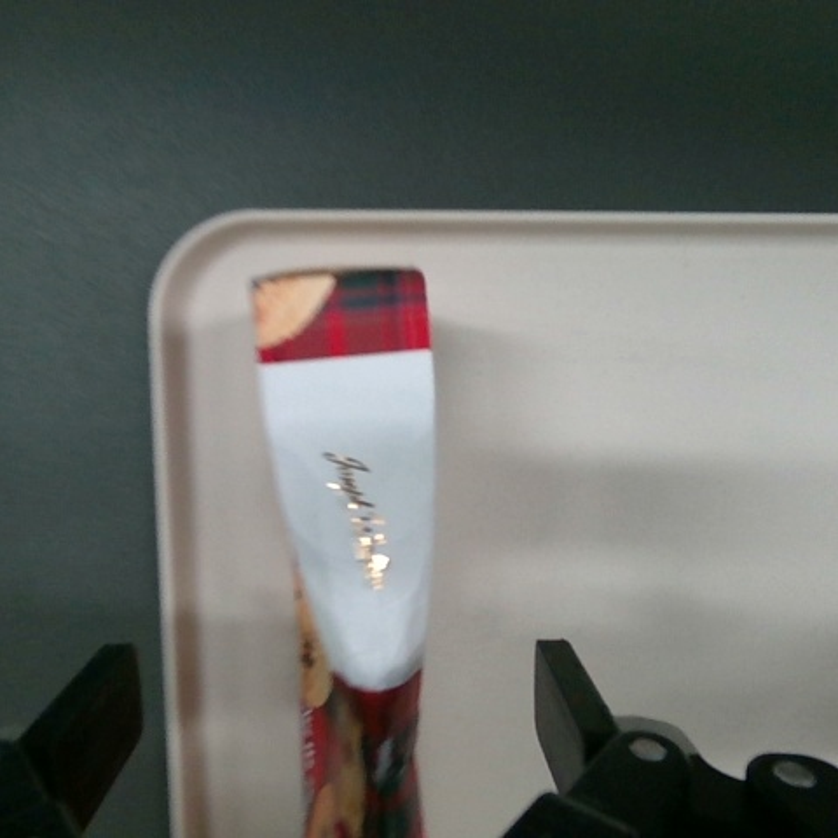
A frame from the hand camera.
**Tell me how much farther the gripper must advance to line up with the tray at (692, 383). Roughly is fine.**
Projected onto the approach axis, the distance from the fingertips to the tray at (692, 383) comes to 9 cm.

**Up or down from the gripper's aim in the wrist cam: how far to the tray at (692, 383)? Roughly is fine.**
In the tool frame, the up-or-down offset from the tool line to the tray at (692, 383) is 5 cm up.

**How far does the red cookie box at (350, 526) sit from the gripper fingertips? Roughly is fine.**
The red cookie box at (350, 526) lies roughly 4 cm from the fingertips.

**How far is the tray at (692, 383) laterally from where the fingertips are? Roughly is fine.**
The left/right displacement of the tray at (692, 383) relative to the tool tip is 12 cm to the right.

